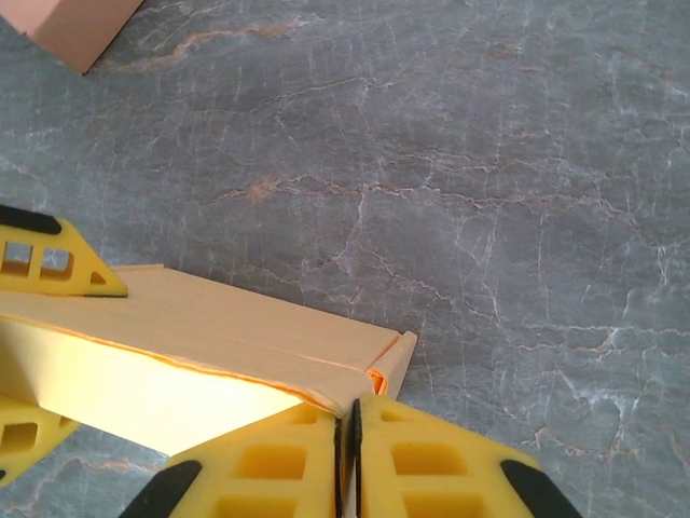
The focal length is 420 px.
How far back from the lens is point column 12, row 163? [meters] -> 0.289 m
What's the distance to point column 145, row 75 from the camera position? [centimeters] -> 27.3 cm
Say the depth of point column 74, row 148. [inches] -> 11.0 in
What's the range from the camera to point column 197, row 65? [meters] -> 0.265 m
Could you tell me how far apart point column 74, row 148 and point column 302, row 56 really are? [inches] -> 6.5 in
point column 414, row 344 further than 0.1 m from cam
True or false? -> true
